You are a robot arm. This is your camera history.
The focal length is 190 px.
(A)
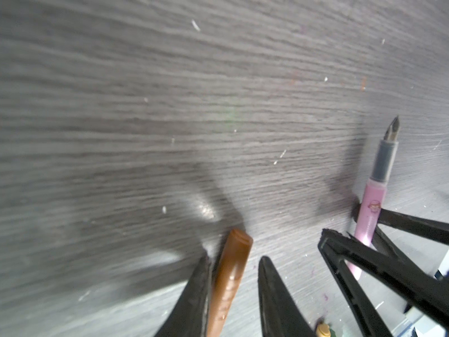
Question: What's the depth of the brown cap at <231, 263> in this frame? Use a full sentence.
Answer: The brown cap at <231, 263> has a depth from the camera of 0.094 metres.

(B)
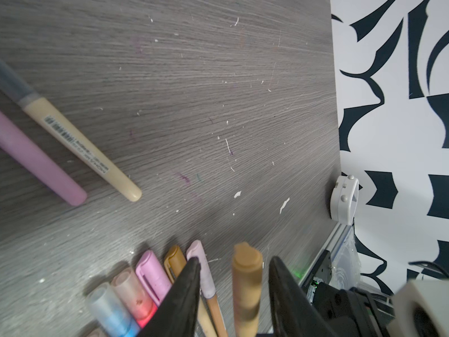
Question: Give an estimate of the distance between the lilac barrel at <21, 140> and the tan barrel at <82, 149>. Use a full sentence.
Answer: The Euclidean distance from the lilac barrel at <21, 140> to the tan barrel at <82, 149> measures 0.027 metres.

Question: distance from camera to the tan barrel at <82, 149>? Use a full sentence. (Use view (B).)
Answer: Measured from the camera, the tan barrel at <82, 149> is 0.125 metres away.

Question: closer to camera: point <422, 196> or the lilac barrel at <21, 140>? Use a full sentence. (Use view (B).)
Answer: From the camera's viewpoint, the closer of point <422, 196> and the lilac barrel at <21, 140> is the lilac barrel at <21, 140>.

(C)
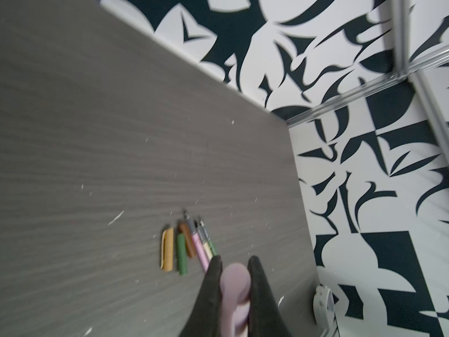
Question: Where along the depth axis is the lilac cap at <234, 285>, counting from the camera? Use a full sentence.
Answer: Relative to the camera, the lilac cap at <234, 285> sits at a depth of 0.075 metres.

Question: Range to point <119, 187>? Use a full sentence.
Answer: The range from the camera to point <119, 187> is 0.284 metres.

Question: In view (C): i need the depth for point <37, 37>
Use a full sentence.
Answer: The camera sees point <37, 37> at a depth of 0.256 metres.

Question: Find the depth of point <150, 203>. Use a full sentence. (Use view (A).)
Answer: Point <150, 203> sits 0.075 metres from the camera.

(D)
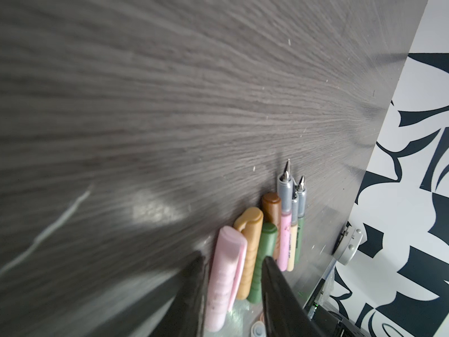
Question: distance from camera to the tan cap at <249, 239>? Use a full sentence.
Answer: The tan cap at <249, 239> has a depth from the camera of 0.105 metres.

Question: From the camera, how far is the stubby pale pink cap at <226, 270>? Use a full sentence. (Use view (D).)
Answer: The camera's distance to the stubby pale pink cap at <226, 270> comes out to 0.097 metres.

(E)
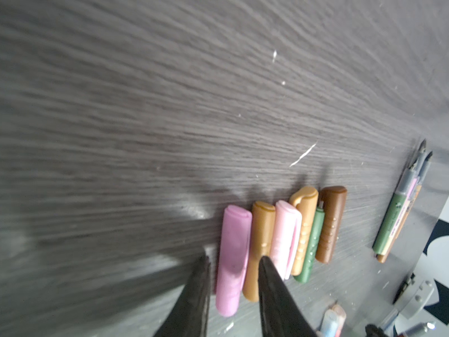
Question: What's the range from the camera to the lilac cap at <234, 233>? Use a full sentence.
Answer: The z-distance from the camera to the lilac cap at <234, 233> is 0.089 metres.

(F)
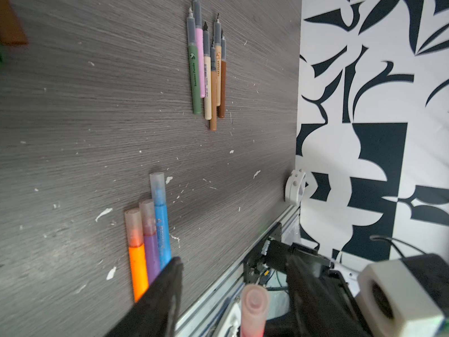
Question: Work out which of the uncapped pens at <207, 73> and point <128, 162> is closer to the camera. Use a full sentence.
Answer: Of the uncapped pens at <207, 73> and point <128, 162>, the shallower in depth is point <128, 162>.

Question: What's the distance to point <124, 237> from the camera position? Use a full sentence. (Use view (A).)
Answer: The camera's distance to point <124, 237> comes out to 0.076 metres.

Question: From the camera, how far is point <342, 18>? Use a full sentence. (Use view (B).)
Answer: The camera is separated from point <342, 18> by 0.442 metres.

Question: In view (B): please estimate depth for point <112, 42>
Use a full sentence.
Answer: The estimated depth of point <112, 42> from the camera is 0.137 metres.

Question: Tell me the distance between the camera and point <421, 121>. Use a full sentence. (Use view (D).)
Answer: Relative to the camera, point <421, 121> sits at a depth of 0.490 metres.

